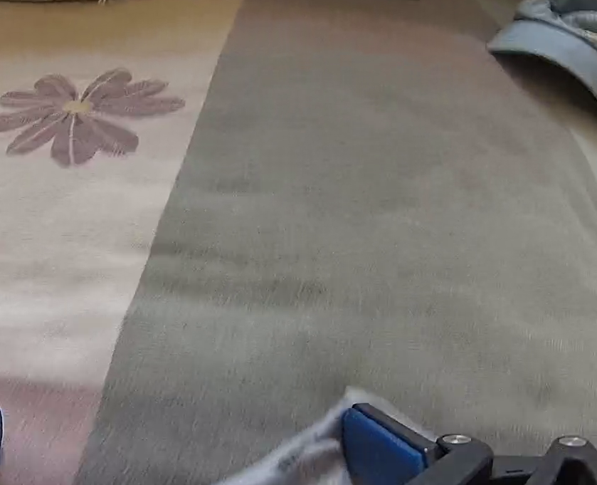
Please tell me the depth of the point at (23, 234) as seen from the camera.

Roughly 193 millimeters

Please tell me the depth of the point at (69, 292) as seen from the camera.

Roughly 175 millimeters

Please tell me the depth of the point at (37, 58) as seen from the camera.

Roughly 311 millimeters

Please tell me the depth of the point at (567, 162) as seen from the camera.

Roughly 298 millimeters

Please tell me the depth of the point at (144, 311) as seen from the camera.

Roughly 174 millimeters

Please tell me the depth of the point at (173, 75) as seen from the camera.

Roughly 302 millimeters

